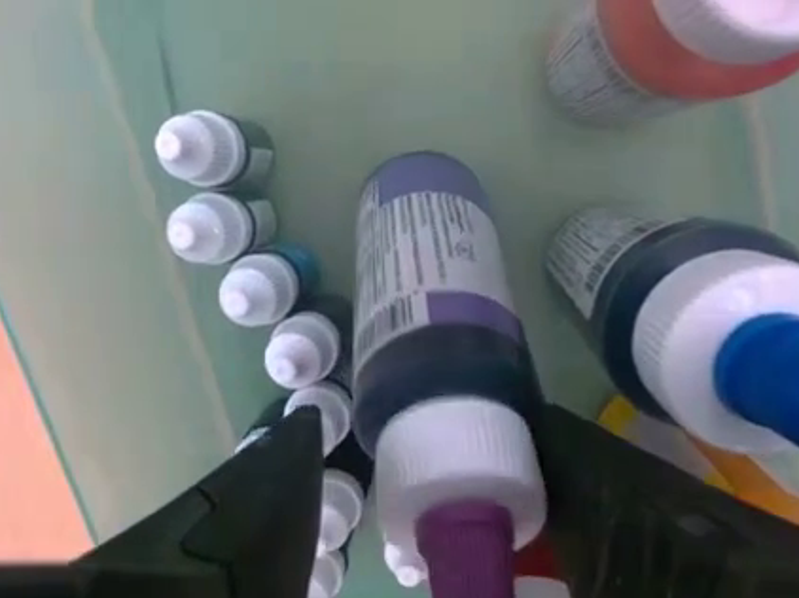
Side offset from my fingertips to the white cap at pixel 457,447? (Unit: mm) 2 right
